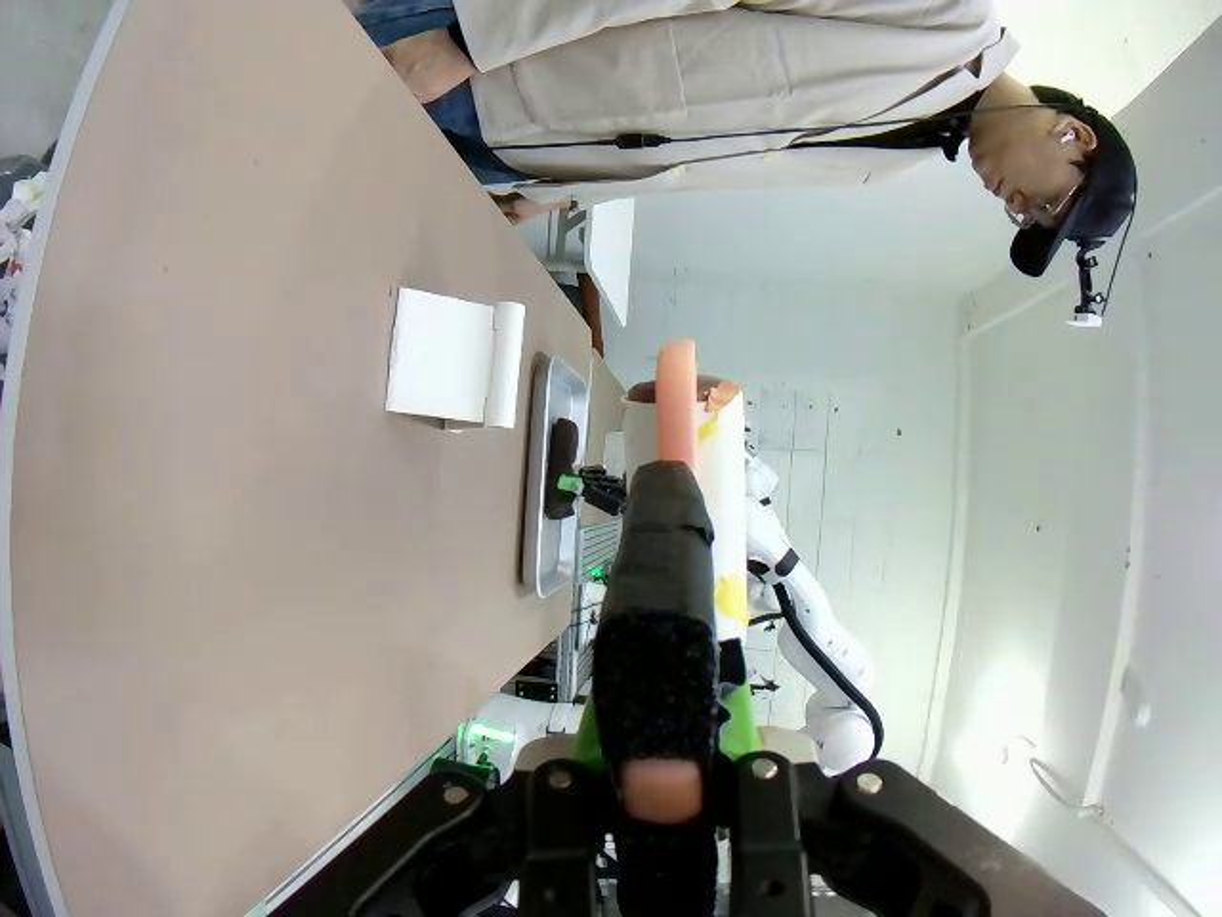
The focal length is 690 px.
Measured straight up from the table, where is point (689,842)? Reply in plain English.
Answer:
Relative to the table, the height of point (689,842) is 10.3 inches.
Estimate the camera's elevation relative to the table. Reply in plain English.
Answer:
The camera is 10.2 inches above the table.
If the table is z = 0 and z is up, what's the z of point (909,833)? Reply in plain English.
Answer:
Measured up from the table, point (909,833) is at 11.5 inches.
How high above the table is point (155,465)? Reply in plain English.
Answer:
Relative to the table, the height of point (155,465) is 0.0 inches.
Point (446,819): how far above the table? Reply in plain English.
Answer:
Relative to the table, the height of point (446,819) is 8.9 inches.
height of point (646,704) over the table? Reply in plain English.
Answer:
Measured up from the table, point (646,704) is at 9.9 inches.
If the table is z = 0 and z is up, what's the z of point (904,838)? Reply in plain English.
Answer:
Point (904,838) is 11.5 inches above the table.
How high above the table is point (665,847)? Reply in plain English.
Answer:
Relative to the table, the height of point (665,847) is 10.1 inches.
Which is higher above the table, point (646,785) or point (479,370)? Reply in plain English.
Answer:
Of point (646,785) and point (479,370), point (646,785) is higher.
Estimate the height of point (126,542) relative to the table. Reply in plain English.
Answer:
Relative to the table, the height of point (126,542) is 0.0 inches.
